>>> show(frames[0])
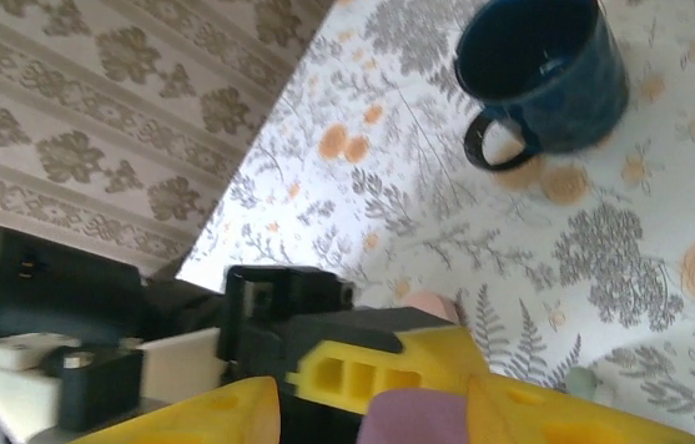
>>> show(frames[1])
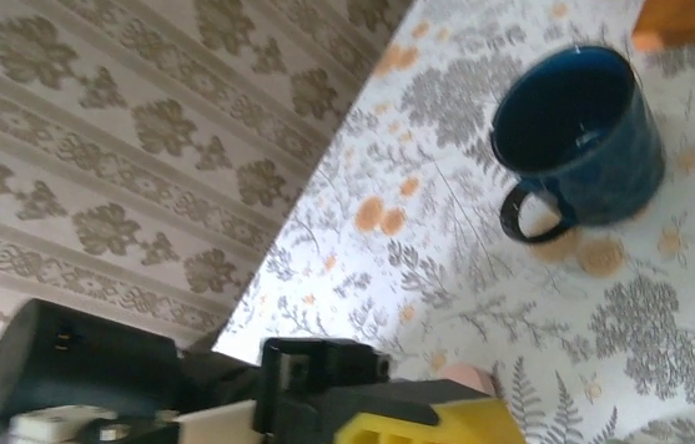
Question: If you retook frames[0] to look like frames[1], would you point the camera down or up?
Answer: up

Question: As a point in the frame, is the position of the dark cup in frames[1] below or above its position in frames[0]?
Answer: below

